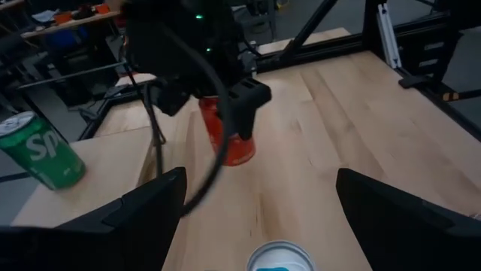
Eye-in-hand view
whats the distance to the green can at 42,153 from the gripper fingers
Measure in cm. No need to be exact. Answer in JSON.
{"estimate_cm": 39}
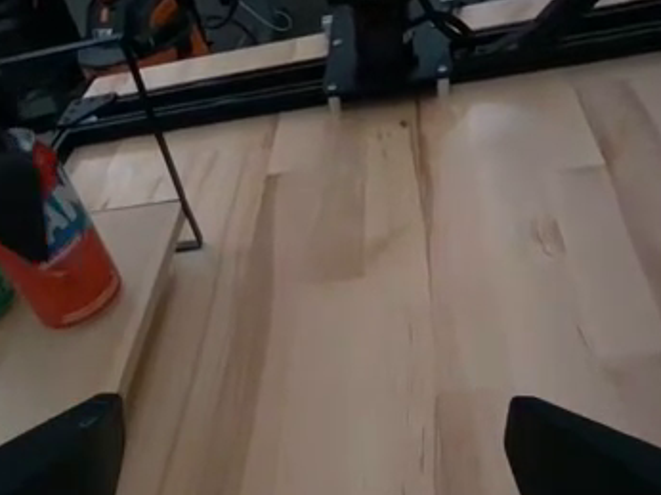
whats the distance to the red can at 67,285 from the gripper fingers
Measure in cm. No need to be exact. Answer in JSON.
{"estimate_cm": 31}
